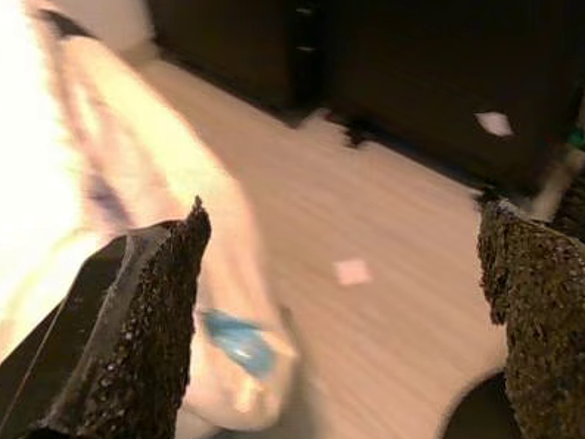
Question: Report the depth value at the point at [176, 155]. Report lengths in m. Return JSON.
Answer: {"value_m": 0.503}

Question: Of the point at [211, 383] and the point at [127, 295], which one is farther from the camera? Return JSON.
Answer: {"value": "point at [211, 383]"}

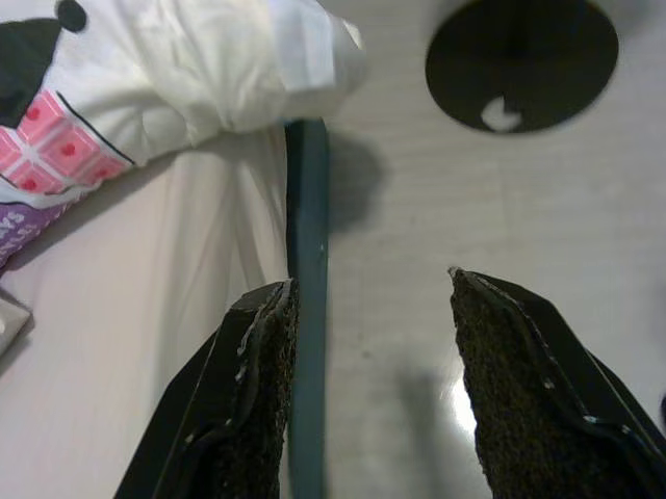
Question: Report the depth value at the point at [340, 393]. Report lengths in m. Return JSON.
Answer: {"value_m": 0.745}

Question: Of the point at [220, 471] and the point at [343, 149], which one is farther from the camera? Return JSON.
Answer: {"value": "point at [343, 149]"}

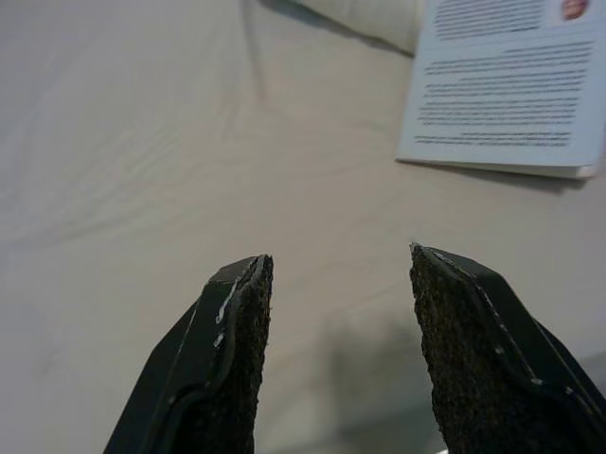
Question: Report the depth value at the point at [459, 178]. Report lengths in m. Return JSON.
Answer: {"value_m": 0.308}

Question: Of the point at [49, 384] and the point at [477, 287], which one is farther from the camera? Return JSON.
Answer: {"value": "point at [49, 384]"}

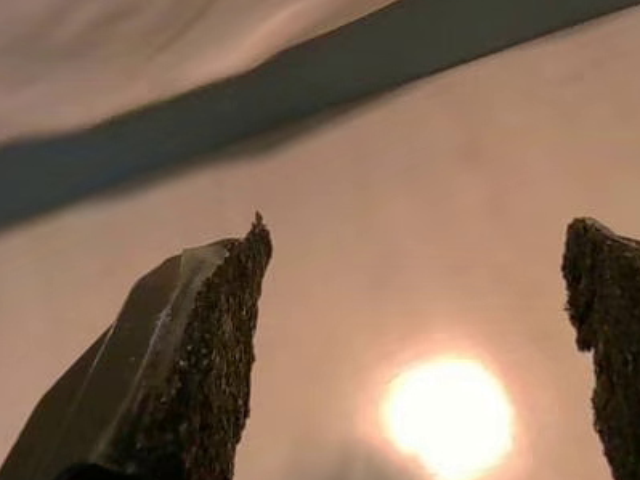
Question: Report the depth value at the point at [236, 257]. Report lengths in m. Return JSON.
Answer: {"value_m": 0.093}

Question: Of the point at [95, 403] and the point at [376, 154], which one is farther from the camera? Return JSON.
Answer: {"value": "point at [376, 154]"}

